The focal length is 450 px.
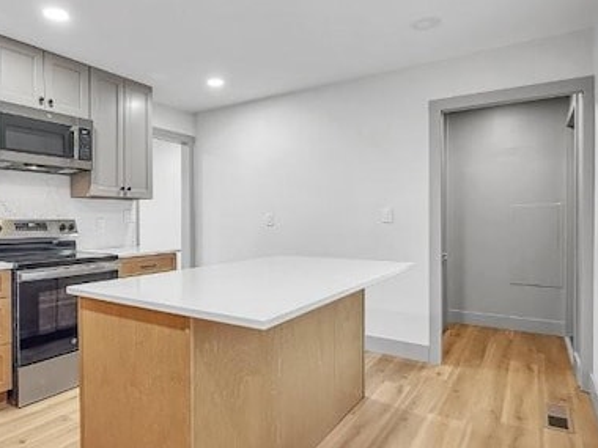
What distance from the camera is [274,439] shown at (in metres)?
1.88

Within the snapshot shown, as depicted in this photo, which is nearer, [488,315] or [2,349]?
[2,349]

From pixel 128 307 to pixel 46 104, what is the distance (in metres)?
2.27

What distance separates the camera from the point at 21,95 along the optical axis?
284 centimetres

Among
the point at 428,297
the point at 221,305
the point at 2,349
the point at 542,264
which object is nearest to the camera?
the point at 221,305

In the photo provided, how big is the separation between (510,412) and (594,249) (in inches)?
44.7

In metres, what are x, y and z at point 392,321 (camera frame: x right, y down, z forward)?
(0.74, 0.81, 3.89)

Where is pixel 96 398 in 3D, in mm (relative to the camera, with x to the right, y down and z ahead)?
(-763, 656, 1594)

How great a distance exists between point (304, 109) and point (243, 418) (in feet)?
10.5

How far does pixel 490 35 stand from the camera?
3253mm

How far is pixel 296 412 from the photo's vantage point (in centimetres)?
207

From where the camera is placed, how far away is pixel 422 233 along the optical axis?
12.3ft

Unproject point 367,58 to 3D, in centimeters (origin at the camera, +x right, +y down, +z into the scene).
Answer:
(49, -127, 356)

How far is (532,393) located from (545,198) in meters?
2.19

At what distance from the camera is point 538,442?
248 centimetres

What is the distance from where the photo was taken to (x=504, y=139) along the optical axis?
4809 mm

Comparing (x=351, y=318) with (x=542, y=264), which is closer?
(x=351, y=318)

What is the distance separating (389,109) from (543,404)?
2357 millimetres

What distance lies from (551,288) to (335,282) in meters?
3.58

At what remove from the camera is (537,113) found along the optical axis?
4666 mm

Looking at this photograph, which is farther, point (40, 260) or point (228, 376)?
point (40, 260)

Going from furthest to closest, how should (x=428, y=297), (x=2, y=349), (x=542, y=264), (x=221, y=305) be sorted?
(x=542, y=264) → (x=428, y=297) → (x=2, y=349) → (x=221, y=305)

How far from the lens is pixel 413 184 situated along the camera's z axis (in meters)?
3.79
